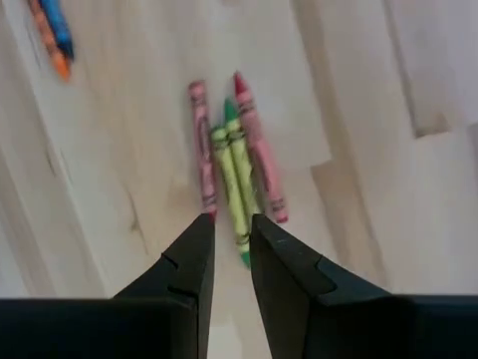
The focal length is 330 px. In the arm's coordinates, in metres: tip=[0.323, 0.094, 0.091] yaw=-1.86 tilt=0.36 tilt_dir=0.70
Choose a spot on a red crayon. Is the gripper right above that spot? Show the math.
Red crayon: pixel (256, 143)
Going straight down, the gripper lands at: (270, 185)
Error right in the picture ≈ -0.009 m
Error up in the picture ≈ 0.026 m
Picture right, in the arm's axes = (cos(yaw), sin(yaw)) = (cos(-1.86), sin(-1.86)) = (-0.285, -0.958)
Picture up, in the arm's axes = (-sin(yaw), cos(yaw)) = (0.958, -0.285)
Move = error right × picture right + error up × picture up = -0.009 × (-0.285, -0.958) + 0.026 × (0.958, -0.285) = (0.027, 0.001) m
Target = tip + move = (0.323, 0.094) + (0.027, 0.001) = (0.350, 0.095) m
Length of the move = √(0.027² + 0.001²) = 0.027 m
Lined up (within 0.02 m)? 0.027 ≥ 0.02, so no
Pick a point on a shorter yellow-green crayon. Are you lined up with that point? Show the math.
Shorter yellow-green crayon: pixel (219, 134)
Going straight down, the gripper lands at: (270, 185)
Error right in the picture ≈ -0.030 m
Error up in the picture ≈ 0.031 m
Picture right, in the arm's axes = (cos(yaw), sin(yaw)) = (cos(-1.86), sin(-1.86)) = (-0.285, -0.958)
Picture up, in the arm's axes = (-sin(yaw), cos(yaw)) = (0.958, -0.285)
Move = error right × picture right + error up × picture up = -0.030 × (-0.285, -0.958) + 0.031 × (0.958, -0.285) = (0.038, 0.020) m
Target = tip + move = (0.323, 0.094) + (0.038, 0.020) = (0.361, 0.114) m
Length of the move = √(0.038² + 0.020²) = 0.043 m
Lined up (within 0.02 m)? 0.043 ≥ 0.02, so no
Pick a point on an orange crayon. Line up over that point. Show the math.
Orange crayon: pixel (60, 61)
Going straight down, the gripper lands at: (270, 185)
Error right in the picture ≈ -0.135 m
Error up in the picture ≈ 0.076 m
Picture right, in the arm's axes = (cos(yaw), sin(yaw)) = (cos(-1.86), sin(-1.86)) = (-0.285, -0.958)
Picture up, in the arm's axes = (-sin(yaw), cos(yaw)) = (0.958, -0.285)
Move = error right × picture right + error up × picture up = -0.135 × (-0.285, -0.958) + 0.076 × (0.958, -0.285) = (0.111, 0.108) m
Target = tip + move = (0.323, 0.094) + (0.111, 0.108) = (0.434, 0.202) m
Length of the move = √(0.111² + 0.108²) = 0.155 m
Lined up before the move (within 0.02 m)? 0.155 ≥ 0.02, so no
